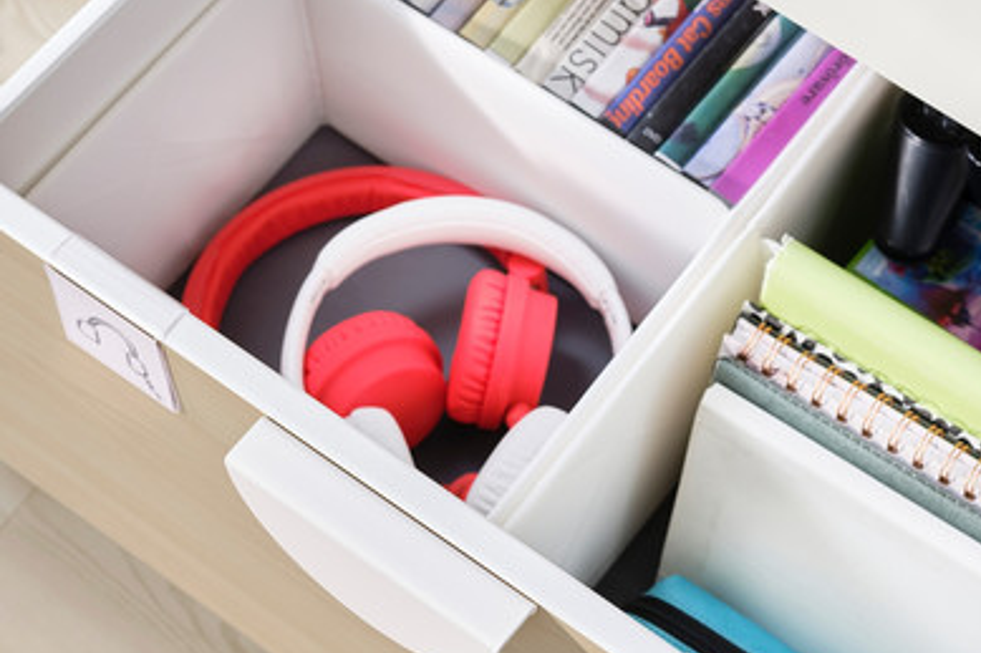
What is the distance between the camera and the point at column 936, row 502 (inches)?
About 51 in from the camera.
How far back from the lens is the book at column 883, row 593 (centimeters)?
Somewhere near 133 cm.
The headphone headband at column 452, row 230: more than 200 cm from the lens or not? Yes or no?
No.
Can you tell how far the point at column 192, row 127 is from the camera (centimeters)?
The point at column 192, row 127 sits about 140 cm away.
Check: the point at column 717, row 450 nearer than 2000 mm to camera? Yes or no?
Yes.
